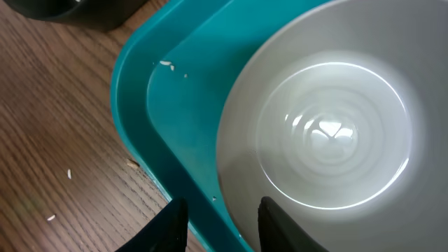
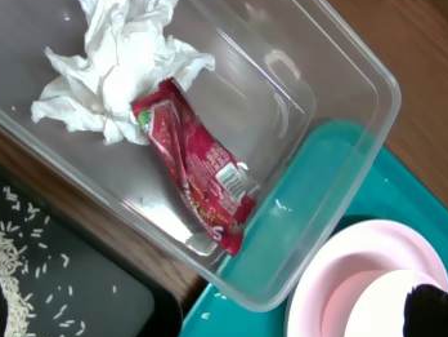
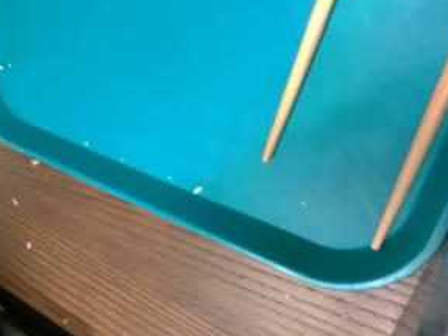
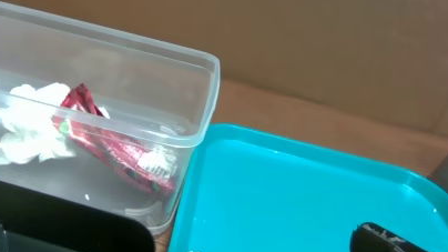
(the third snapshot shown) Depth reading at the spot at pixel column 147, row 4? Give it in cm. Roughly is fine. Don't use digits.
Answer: Twenty-seven centimetres
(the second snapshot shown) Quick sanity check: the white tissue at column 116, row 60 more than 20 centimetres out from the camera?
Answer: Yes
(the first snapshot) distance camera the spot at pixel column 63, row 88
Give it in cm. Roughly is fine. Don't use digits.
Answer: Fifteen centimetres
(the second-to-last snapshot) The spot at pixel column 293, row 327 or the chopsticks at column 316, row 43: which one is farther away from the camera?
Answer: The spot at pixel column 293, row 327
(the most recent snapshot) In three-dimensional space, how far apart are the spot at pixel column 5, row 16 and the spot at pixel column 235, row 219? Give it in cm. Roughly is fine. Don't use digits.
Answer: Thirty-four centimetres
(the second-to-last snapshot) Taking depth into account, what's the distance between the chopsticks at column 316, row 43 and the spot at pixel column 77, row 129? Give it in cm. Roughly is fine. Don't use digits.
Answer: Sixteen centimetres
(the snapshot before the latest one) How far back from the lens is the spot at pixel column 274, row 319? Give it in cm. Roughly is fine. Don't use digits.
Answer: Twenty-nine centimetres
